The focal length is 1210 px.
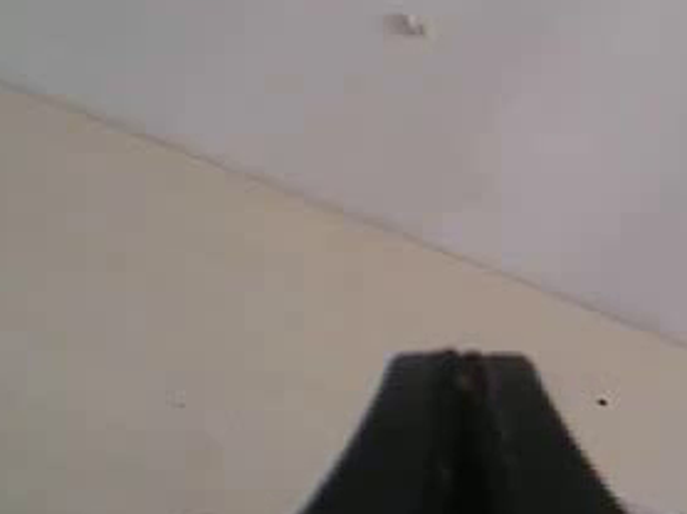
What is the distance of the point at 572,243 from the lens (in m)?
0.759

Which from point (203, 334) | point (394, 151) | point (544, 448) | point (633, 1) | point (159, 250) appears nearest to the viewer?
point (544, 448)

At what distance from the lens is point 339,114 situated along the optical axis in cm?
70.5

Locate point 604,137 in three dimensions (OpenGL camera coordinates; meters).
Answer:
(0.157, 0.071, -0.720)

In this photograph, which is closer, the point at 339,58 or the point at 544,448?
the point at 544,448

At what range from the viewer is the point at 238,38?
67.7cm

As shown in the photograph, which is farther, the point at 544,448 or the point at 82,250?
the point at 82,250

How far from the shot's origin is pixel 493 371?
0.112m

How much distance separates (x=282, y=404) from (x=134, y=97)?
0.231m

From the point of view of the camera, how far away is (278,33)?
676mm

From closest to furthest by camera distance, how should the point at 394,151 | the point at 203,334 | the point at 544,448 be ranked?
1. the point at 544,448
2. the point at 203,334
3. the point at 394,151

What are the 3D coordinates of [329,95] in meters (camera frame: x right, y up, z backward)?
(-0.008, 0.093, -0.698)

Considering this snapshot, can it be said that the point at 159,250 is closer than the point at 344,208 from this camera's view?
Yes

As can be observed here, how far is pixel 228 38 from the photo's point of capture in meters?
0.677

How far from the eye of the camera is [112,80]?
0.688 metres

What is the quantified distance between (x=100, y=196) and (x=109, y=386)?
152mm

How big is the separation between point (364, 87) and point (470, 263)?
0.453ft

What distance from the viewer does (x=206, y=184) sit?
69.4 cm

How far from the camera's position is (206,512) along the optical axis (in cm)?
46.8

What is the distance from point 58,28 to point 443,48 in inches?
8.34

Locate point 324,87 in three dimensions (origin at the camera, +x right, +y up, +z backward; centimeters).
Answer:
(-1.1, 9.7, -69.6)

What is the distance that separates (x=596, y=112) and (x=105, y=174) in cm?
28.5

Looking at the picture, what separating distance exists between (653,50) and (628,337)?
19.1 cm
